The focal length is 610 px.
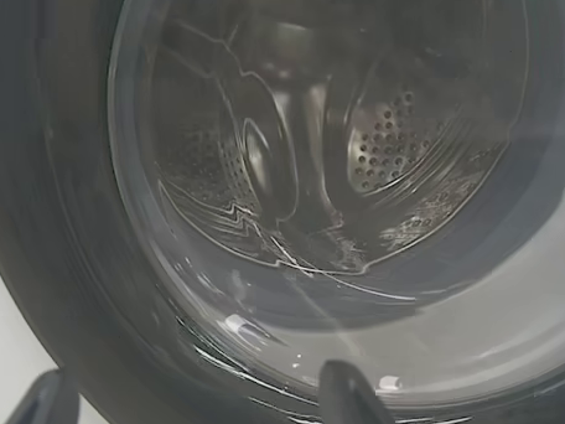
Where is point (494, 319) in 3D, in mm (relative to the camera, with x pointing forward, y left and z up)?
(468, -155, -80)

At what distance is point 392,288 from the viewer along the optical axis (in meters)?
0.471

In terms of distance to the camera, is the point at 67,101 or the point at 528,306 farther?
the point at 528,306

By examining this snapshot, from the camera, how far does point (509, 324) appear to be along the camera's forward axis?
1.527ft

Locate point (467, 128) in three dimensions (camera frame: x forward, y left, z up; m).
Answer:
(0.430, -0.120, 0.055)

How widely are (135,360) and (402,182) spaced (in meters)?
0.222

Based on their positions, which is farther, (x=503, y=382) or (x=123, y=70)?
(x=503, y=382)

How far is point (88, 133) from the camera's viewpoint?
0.366 meters

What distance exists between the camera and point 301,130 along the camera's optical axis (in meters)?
0.424

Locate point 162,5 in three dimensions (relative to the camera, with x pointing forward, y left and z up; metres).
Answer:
(0.359, 0.070, 0.118)

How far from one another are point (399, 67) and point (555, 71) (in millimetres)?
96

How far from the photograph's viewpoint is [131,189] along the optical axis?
0.394 metres

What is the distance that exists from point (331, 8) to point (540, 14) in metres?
0.125

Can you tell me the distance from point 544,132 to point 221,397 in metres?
0.277

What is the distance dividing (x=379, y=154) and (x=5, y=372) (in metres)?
0.314

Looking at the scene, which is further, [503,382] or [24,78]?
[503,382]

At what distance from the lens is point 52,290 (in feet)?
1.244

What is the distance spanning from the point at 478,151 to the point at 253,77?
0.527ft

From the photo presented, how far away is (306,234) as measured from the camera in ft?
1.503

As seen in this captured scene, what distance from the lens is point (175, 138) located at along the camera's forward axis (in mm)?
404

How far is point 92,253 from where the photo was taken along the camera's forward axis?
383mm
